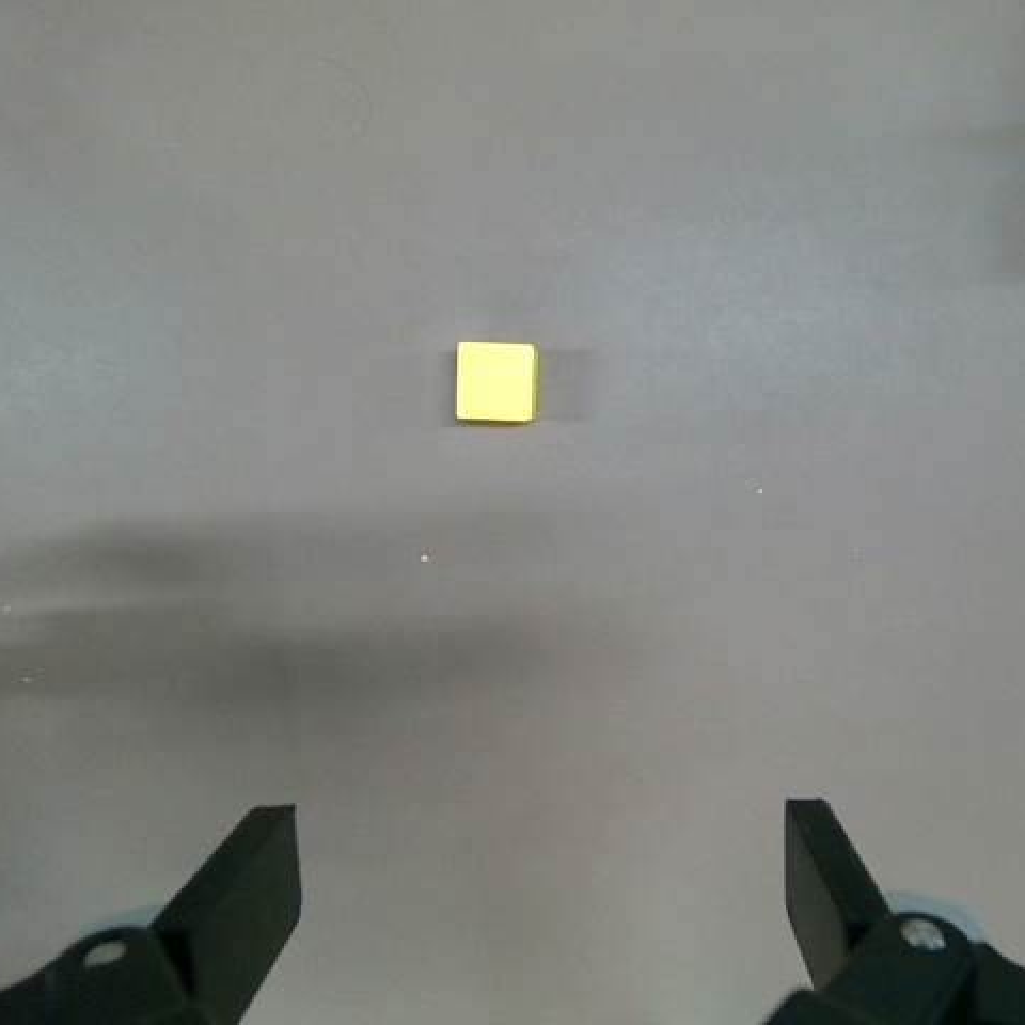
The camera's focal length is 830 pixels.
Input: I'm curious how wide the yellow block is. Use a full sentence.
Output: To fit around the yellow block, the fingers should spread 5.1 centimeters.
